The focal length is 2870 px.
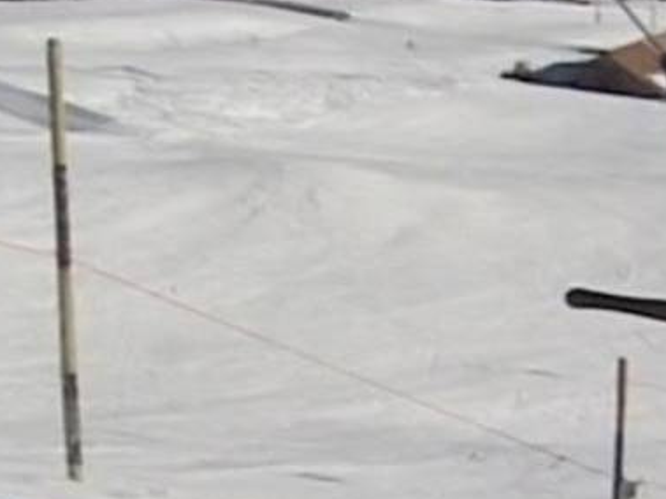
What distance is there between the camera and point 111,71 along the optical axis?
142ft

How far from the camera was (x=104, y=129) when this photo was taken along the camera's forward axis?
121 ft

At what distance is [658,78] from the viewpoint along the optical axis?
698cm

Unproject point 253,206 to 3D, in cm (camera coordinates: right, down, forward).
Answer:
(-69, -38, 2514)

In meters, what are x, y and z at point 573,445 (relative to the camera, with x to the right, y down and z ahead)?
(1.48, 1.21, 17.70)

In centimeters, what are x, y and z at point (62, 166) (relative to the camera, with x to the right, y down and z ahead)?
(-101, -31, 1066)

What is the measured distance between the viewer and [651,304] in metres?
7.03

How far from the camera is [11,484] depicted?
9.47 metres

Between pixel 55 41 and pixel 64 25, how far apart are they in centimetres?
4198

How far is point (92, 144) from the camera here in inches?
1125

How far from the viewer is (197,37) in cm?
5245

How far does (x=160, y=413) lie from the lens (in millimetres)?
17522

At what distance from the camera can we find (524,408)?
19150mm
